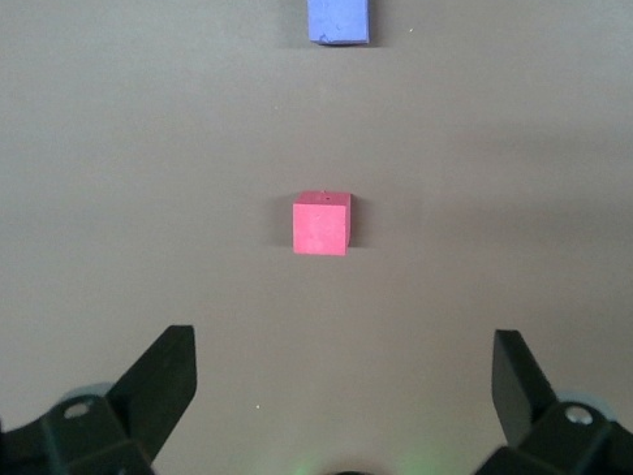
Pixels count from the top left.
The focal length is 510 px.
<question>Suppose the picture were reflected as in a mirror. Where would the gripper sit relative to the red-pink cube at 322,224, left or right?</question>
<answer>left</answer>
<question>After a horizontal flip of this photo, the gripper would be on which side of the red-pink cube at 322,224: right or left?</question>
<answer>left</answer>
